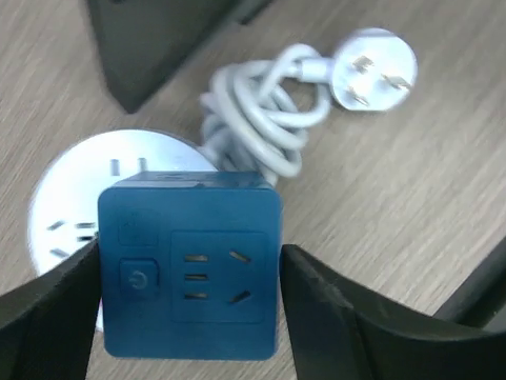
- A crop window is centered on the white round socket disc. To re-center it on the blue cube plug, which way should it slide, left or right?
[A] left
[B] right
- B
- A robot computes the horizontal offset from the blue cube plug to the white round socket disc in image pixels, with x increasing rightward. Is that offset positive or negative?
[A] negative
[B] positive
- A
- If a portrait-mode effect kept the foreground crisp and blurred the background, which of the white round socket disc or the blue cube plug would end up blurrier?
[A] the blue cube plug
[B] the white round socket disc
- B
